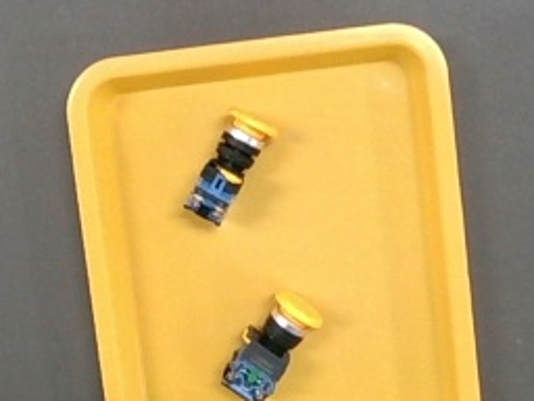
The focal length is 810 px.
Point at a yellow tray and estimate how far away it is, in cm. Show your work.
Position in the image: (345, 218)
Edge pixels: (91, 295), (467, 253)
Apparent size = sqrt((467 - 91)^2 + (295 - 253)^2) = 378 px
True size: about 26.6 cm
Distance from the camera = focal length * true size / apparent size = 810 * 26.6 / 378 = 57.0 cm
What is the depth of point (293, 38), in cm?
56.0
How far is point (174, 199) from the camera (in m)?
0.597
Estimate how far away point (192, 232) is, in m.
0.598
